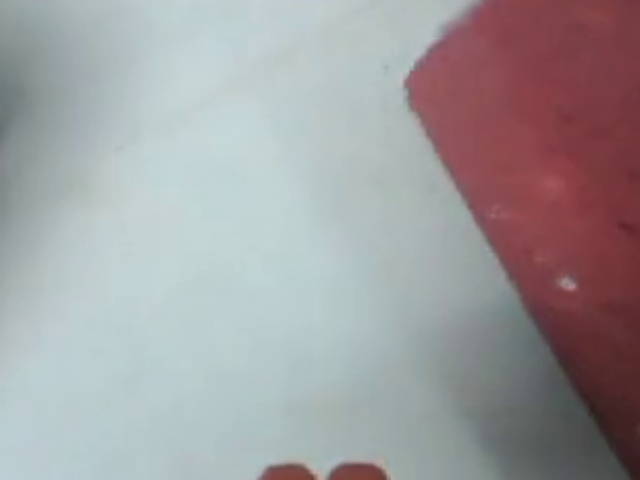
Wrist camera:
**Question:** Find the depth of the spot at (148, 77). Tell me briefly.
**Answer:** That's 19.3 cm.

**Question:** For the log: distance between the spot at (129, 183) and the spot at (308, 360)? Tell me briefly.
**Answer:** Around 4.6 cm, point to point.

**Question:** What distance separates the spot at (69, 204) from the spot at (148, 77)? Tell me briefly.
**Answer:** approx 2.8 cm

